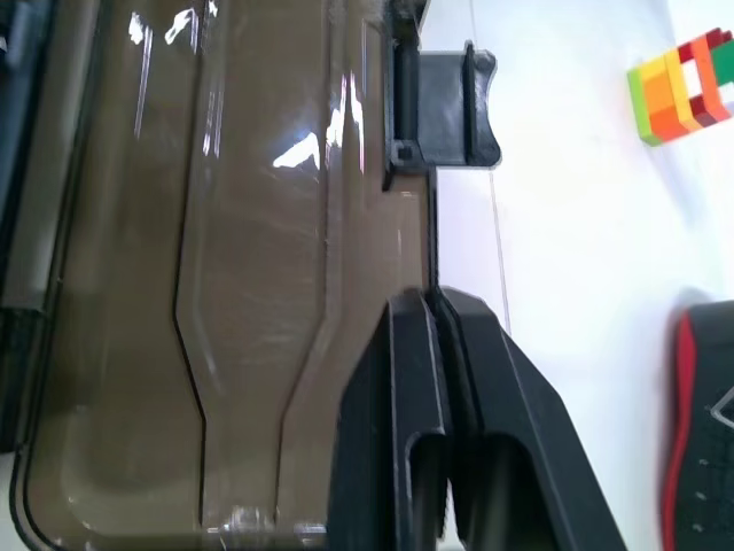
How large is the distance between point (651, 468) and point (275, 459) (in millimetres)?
296

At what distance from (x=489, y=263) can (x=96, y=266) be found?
18.5 centimetres

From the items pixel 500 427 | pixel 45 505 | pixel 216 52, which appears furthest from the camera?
pixel 216 52

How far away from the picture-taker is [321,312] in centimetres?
12.3

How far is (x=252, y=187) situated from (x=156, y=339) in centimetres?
4.8

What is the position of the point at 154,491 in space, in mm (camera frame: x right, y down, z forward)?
(-47, 49, 102)

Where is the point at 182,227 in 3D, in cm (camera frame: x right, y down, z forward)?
(-4.7, -1.3, 11.8)

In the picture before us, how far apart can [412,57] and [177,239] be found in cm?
7.5

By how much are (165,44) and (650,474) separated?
0.356 m

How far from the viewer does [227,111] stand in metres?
0.130

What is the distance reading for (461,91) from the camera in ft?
0.369

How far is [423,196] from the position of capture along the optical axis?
12.0 centimetres

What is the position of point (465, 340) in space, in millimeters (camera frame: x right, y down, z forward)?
(16, 10, 70)

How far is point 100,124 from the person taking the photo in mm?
115

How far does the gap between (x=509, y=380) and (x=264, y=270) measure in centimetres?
7.7

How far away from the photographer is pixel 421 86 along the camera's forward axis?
4.38 inches

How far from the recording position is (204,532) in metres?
0.101

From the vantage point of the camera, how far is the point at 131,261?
111 mm

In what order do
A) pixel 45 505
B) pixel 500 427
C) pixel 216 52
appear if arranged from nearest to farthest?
pixel 500 427 → pixel 45 505 → pixel 216 52

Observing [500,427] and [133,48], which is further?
[133,48]

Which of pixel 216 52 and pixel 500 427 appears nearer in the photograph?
pixel 500 427

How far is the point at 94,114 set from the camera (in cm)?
11.4
